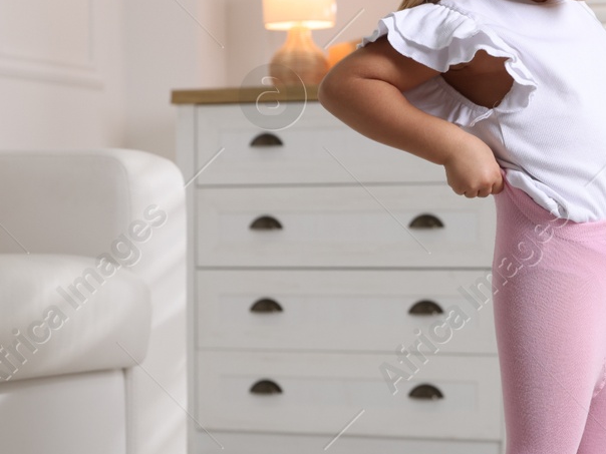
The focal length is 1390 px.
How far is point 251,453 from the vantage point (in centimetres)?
306

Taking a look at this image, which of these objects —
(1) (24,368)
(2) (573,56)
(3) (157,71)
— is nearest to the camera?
(2) (573,56)

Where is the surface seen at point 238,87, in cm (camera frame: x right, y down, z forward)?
(-14, -31, 317)

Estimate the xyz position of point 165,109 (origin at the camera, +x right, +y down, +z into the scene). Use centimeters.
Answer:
(-35, -30, 365)

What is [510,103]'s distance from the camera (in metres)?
1.24

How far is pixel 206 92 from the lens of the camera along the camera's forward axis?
10.1 feet

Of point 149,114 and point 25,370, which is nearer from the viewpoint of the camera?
point 25,370

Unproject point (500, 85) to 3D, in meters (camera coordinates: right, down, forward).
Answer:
(0.18, -0.13, 1.27)

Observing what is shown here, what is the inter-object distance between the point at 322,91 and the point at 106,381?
898mm

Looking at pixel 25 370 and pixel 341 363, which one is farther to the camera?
pixel 341 363

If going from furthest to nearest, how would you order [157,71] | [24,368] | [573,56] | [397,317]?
[157,71]
[397,317]
[24,368]
[573,56]

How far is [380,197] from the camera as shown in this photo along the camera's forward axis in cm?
294

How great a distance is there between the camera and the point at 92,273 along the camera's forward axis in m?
2.00

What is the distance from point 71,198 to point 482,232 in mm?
1002

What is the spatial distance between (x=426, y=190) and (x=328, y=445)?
0.59 meters

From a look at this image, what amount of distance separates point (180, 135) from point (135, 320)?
115 cm

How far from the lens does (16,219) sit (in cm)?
219

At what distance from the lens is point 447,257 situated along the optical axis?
2.88 m

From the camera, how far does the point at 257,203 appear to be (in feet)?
10.0

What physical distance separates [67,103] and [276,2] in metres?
0.58

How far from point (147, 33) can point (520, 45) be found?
250cm

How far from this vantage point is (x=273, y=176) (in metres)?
3.05

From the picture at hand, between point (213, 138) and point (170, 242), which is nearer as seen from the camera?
point (170, 242)
